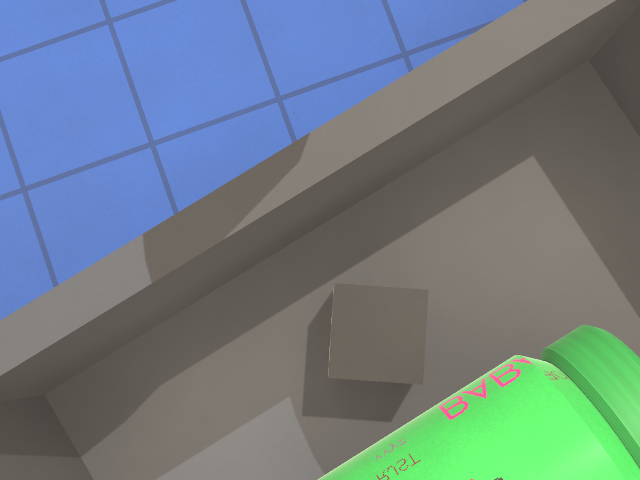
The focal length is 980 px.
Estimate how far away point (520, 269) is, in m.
0.274
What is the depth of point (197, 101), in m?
0.283
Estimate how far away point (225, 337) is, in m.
0.272
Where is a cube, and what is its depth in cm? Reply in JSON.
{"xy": [378, 333], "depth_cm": 24.8}
